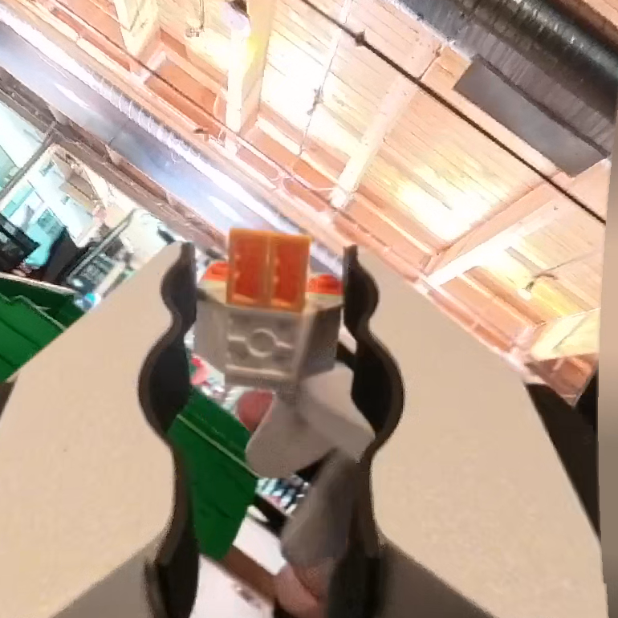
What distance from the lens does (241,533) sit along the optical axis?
788mm

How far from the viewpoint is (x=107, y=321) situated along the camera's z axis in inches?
4.13

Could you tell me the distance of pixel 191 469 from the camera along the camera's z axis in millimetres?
512

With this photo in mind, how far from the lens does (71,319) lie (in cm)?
72.3

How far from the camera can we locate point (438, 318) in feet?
0.362

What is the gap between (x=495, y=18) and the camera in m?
2.540

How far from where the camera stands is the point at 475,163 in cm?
500.6
